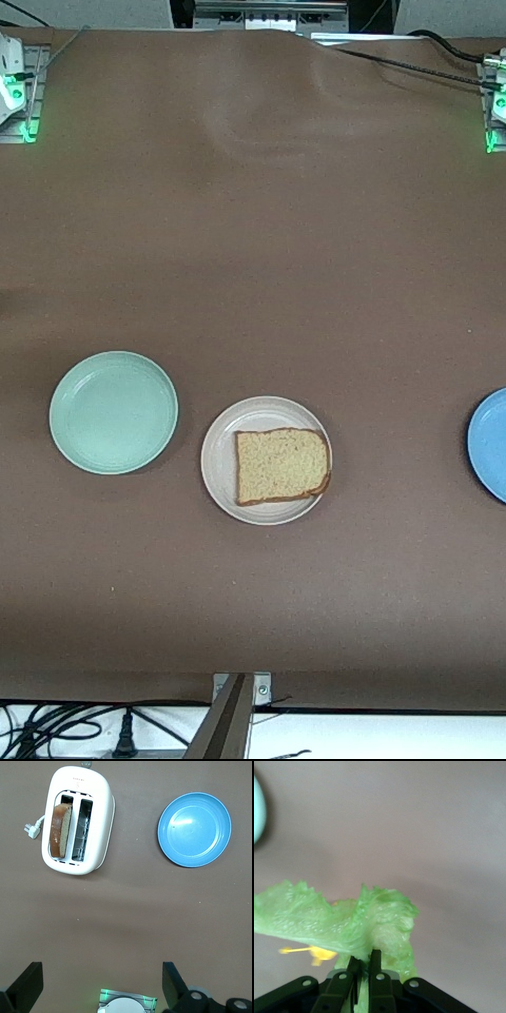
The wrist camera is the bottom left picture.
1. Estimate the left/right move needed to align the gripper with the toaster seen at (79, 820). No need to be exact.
Left: 7 cm.
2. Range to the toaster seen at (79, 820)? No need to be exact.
43 cm.
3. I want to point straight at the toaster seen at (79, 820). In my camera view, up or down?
Up.
